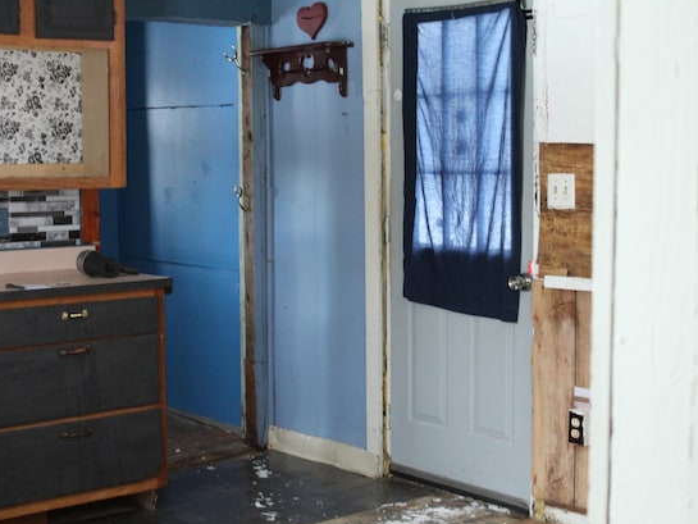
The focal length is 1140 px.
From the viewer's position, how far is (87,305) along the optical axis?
403cm

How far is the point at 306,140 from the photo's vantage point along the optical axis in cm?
504

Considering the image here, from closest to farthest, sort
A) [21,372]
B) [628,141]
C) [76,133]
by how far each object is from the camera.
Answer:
[628,141], [21,372], [76,133]

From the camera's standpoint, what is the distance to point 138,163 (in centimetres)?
615

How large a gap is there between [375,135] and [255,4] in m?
0.93

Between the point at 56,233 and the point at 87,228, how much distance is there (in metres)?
0.13

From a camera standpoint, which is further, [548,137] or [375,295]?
[375,295]

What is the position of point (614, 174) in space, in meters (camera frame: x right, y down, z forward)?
(0.18, -0.06, 0.79)

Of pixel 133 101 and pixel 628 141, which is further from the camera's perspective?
pixel 133 101

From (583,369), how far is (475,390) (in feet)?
1.91

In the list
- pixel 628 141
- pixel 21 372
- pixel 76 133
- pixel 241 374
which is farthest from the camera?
pixel 241 374

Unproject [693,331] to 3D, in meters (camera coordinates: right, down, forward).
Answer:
(0.23, 0.05, 0.77)

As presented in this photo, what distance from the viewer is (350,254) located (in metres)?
4.86

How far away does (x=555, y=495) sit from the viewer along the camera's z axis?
160 inches

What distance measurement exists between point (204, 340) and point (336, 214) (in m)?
1.21

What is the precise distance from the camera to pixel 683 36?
759 mm

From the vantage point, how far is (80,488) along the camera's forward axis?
4.07 meters

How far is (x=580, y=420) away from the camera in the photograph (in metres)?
3.93

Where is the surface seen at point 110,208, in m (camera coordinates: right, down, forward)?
(-1.33, -0.30, 6.35)

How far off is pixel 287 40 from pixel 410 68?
32.7 inches

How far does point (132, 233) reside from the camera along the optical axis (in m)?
6.25

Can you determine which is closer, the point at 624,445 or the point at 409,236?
the point at 624,445

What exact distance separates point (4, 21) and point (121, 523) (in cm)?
188
